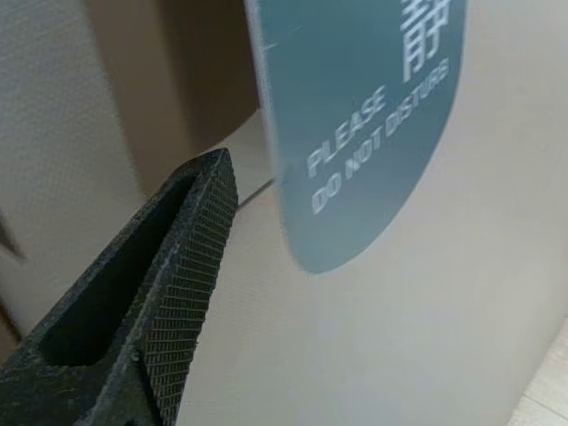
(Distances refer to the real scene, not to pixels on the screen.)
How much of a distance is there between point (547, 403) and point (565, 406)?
2.8 centimetres

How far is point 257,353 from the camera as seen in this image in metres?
0.31

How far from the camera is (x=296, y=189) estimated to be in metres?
0.15

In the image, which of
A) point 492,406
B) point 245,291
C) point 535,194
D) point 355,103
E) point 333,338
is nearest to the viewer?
point 355,103

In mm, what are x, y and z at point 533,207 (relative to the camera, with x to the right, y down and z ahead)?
(241, -5, 601)

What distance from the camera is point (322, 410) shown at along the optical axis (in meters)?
0.39

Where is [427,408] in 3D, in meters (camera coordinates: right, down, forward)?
(0.126, 0.173, 0.566)

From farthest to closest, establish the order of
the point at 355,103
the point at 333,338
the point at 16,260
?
the point at 333,338
the point at 16,260
the point at 355,103

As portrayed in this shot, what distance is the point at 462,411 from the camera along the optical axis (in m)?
0.69

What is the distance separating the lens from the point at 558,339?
105.2 cm

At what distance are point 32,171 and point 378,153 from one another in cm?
8.8

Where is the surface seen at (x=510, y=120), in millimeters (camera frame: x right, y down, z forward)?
(165, -68, 455)

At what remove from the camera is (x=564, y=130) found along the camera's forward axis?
0.59 metres

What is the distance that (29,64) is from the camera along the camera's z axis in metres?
0.17

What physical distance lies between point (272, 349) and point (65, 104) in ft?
0.58

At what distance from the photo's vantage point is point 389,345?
43.7 centimetres

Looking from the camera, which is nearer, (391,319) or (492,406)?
(391,319)

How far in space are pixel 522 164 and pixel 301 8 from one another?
0.44 m

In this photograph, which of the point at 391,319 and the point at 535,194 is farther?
the point at 535,194

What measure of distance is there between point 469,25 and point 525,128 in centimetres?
17.7

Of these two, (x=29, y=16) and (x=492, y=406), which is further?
(x=492, y=406)

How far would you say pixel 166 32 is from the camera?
17.3cm

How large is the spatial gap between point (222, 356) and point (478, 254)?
291 millimetres
